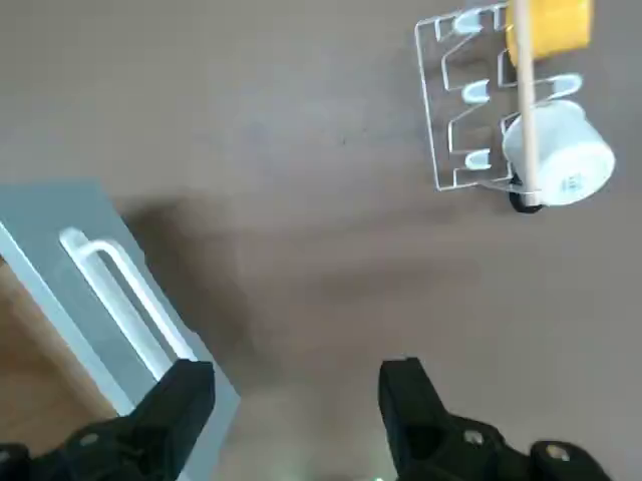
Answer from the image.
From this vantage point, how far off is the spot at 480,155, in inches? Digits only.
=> 16.1
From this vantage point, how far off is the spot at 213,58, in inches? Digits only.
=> 21.5
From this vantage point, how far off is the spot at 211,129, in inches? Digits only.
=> 22.3
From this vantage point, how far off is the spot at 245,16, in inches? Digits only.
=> 20.9
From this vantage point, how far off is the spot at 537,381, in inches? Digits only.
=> 24.9
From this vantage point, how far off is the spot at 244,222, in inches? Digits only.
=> 23.5
